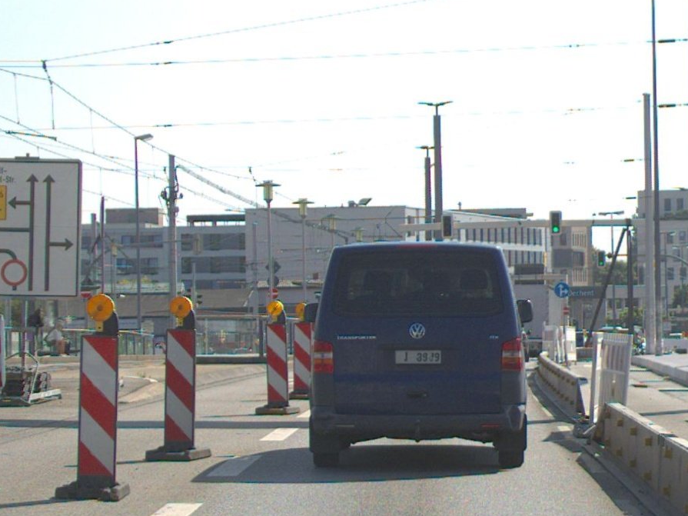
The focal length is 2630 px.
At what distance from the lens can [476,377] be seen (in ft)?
70.8

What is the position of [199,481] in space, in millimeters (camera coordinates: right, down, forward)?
(-1142, 1761, 20910)

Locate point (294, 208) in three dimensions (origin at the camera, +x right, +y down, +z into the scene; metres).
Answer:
(-1.30, -1.29, 68.45)

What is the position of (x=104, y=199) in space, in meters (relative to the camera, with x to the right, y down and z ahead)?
(-3.43, -0.83, 37.97)

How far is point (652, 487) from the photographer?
2007cm

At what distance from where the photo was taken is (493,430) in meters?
21.5

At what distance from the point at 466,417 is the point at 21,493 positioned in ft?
12.7

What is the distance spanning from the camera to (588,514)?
17.8 metres

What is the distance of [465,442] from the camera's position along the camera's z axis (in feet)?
71.2

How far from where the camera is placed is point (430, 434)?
855 inches

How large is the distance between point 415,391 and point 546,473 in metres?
1.35

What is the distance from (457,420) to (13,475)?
3703 millimetres

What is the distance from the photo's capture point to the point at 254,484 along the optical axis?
67.8ft

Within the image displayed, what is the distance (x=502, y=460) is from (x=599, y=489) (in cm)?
166

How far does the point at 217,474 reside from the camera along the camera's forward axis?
21887 mm

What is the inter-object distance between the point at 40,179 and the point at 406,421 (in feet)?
57.6

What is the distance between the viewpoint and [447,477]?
21507 millimetres
